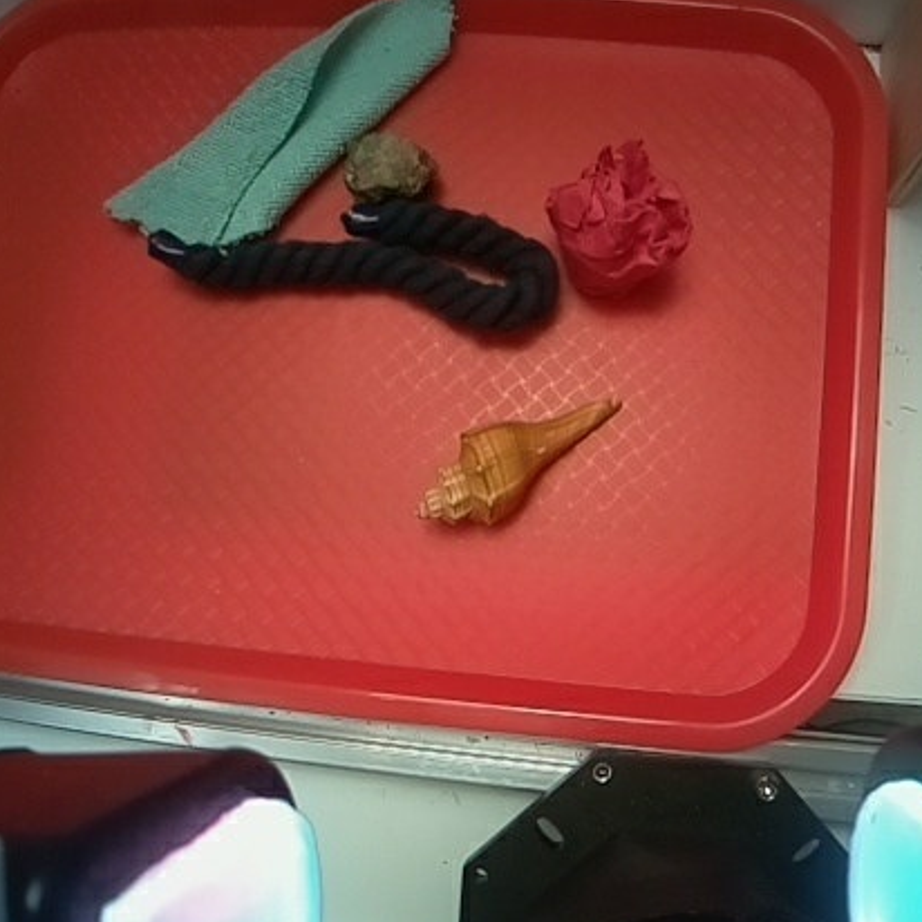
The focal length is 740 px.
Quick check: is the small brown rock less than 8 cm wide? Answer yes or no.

Yes

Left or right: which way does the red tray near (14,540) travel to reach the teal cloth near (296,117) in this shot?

Right

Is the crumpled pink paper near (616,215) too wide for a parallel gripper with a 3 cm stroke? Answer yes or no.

Yes

